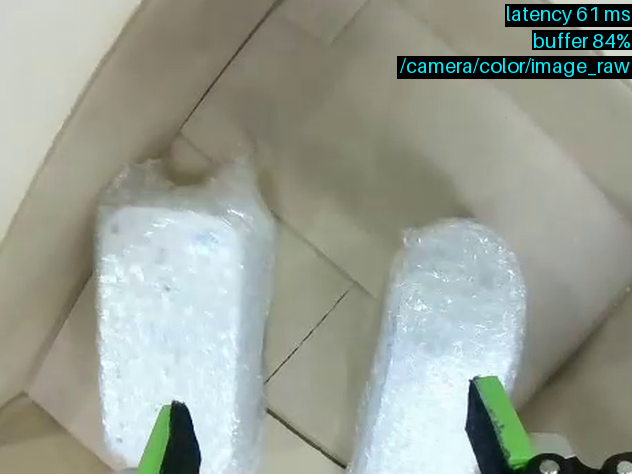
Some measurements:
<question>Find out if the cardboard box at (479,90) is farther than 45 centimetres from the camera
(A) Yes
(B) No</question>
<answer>(B)</answer>
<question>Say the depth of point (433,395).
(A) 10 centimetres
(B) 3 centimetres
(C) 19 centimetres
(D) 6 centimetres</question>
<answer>(C)</answer>
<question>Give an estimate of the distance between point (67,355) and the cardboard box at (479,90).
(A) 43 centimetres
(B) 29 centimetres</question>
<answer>(B)</answer>
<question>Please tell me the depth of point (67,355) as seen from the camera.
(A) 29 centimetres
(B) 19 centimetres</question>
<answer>(A)</answer>
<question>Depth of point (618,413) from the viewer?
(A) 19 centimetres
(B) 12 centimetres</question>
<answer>(A)</answer>
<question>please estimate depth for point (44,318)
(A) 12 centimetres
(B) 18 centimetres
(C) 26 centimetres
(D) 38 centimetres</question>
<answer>(C)</answer>
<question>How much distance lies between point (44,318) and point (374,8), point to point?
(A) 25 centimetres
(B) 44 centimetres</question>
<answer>(A)</answer>
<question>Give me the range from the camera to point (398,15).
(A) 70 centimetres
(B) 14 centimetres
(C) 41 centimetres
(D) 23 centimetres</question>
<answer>(D)</answer>
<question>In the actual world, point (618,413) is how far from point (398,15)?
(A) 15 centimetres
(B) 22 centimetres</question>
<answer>(B)</answer>
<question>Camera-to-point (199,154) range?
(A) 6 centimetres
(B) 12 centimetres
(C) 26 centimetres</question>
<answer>(C)</answer>
